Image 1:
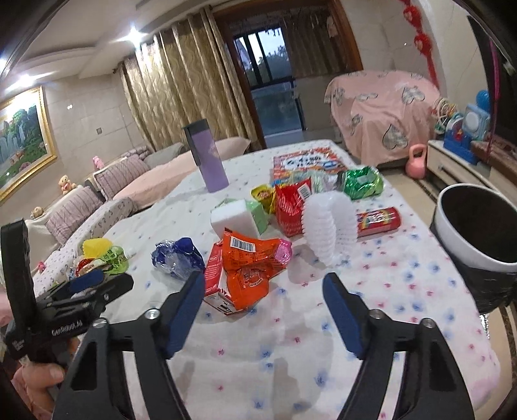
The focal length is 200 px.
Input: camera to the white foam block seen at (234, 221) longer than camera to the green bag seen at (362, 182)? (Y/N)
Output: N
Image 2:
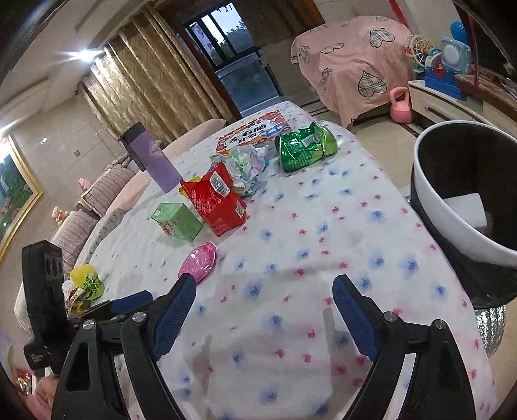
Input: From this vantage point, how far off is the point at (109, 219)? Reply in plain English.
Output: I'd say 56.2 inches.
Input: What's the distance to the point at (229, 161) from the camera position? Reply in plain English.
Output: Roughly 9.6 inches.
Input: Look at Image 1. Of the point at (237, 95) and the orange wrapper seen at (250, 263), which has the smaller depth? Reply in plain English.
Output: The orange wrapper seen at (250, 263).
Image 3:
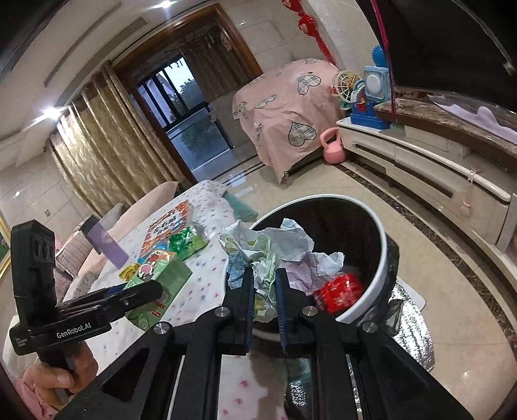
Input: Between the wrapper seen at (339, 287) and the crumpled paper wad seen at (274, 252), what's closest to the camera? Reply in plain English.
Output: The crumpled paper wad, by the look of it.
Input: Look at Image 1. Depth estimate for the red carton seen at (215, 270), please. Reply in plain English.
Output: Approximately 8.6 inches.
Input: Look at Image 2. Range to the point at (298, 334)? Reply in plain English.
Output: Around 5.0 inches.
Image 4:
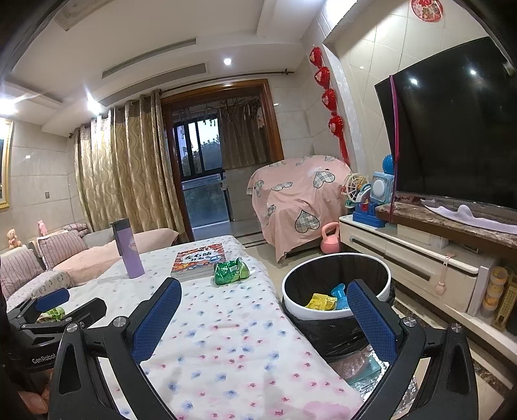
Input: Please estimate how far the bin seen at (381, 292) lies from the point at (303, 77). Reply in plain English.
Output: Just about 109.1 inches.
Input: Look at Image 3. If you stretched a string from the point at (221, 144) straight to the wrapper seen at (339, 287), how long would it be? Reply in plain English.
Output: About 152.4 inches.
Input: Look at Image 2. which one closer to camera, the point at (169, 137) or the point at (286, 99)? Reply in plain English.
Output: The point at (169, 137), it seems.
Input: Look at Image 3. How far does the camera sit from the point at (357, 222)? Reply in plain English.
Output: The camera is 9.5 inches from the point at (357, 222).
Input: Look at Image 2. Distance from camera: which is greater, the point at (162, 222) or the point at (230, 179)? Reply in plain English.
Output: The more distant is the point at (162, 222).
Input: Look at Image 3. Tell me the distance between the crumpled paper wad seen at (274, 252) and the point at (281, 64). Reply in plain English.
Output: Around 97.1 inches.
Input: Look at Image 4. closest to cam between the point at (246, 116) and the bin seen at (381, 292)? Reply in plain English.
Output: Closer: the bin seen at (381, 292)
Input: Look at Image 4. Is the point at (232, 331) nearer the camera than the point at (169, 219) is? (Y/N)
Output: Y
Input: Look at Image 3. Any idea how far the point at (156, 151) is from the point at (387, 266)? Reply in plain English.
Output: Just about 97.1 inches.
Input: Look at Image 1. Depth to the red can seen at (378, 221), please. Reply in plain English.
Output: 9.3 inches or so.
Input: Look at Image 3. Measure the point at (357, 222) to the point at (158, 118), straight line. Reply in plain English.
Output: About 163.2 inches.
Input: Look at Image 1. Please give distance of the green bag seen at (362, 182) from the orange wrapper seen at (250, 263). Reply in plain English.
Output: Straight line: 10.0 inches.
